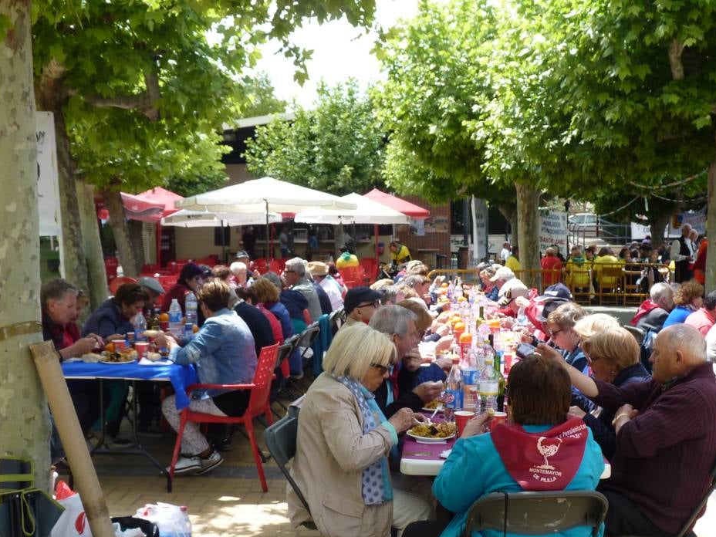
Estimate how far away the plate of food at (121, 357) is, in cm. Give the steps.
Edges: (100, 356), (138, 356)
Real size ≈ 29.0 cm
Size in pixels = 138 - 100 = 38 px
Focal length ≈ 830 px
Distance = focal length × real size / size in pixels = 830 × 29.0 / 38 = 633.4 cm
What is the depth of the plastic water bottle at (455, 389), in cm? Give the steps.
Edges: (458, 365), (454, 414)
Real size ≈ 28.8 cm
Size in pixels = √((458 - 454)² + (414 - 365)²) = 49 px
Distance = focal length × real size / size in pixels = 830 × 28.8 / 49 = 487.8 cm
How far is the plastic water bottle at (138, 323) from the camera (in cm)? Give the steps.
Edges: (138, 310), (143, 341)
Real size ≈ 27.0 cm
Size in pixels = √((143 - 138)² + (341 - 310)²) = 31 px
Distance = focal length × real size / size in pixels = 830 × 27.0 / 31 = 722.9 cm
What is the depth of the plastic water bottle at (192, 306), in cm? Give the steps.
Edges: (190, 291), (193, 322)
Real size ≈ 31.6 cm
Size in pixels = √((193 - 190)² + (322 - 291)²) = 31 px
Distance = focal length × real size / size in pixels = 830 × 31.6 / 31 = 846.1 cm
